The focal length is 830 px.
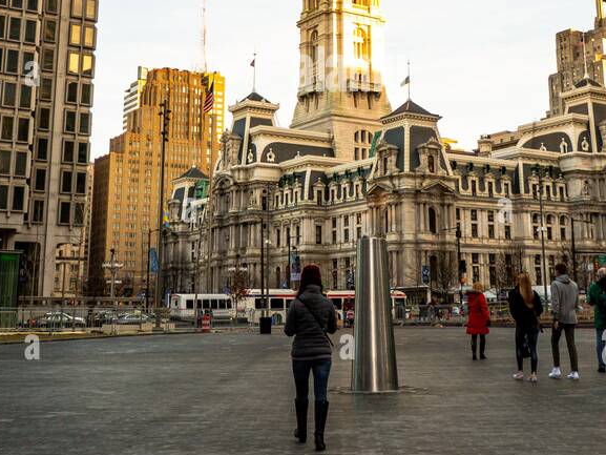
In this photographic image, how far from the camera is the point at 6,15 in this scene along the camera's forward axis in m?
70.1

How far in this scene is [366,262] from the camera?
15.8 m

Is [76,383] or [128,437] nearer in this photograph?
[128,437]

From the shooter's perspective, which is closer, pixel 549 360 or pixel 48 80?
pixel 549 360

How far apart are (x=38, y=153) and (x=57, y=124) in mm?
3229

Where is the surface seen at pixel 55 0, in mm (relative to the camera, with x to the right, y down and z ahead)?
(-23401, -21520, 78031)

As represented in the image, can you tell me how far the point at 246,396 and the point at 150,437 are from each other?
5439 mm

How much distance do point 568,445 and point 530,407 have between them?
12.2 feet

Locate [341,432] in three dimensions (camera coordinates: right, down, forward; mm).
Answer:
(525, 2620, 11201)

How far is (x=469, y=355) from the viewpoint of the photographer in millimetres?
28294

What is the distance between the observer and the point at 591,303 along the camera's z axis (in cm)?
1891

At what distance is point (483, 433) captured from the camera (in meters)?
10.6

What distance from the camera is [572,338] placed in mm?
17434

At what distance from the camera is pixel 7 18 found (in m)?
70.1

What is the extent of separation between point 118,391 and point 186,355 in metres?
14.1

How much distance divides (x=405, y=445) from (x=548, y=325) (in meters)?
44.3

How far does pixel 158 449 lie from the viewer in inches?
392

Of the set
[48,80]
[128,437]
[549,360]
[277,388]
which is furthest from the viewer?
[48,80]

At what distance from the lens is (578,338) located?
37.7 meters

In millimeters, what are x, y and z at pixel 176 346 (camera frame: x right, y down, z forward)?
(-5702, 5304, 39445)

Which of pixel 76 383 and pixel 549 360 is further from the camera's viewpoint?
pixel 549 360

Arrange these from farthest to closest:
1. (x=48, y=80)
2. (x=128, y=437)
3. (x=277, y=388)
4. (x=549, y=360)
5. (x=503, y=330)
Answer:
(x=48, y=80), (x=503, y=330), (x=549, y=360), (x=277, y=388), (x=128, y=437)

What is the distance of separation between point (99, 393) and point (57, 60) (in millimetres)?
67152
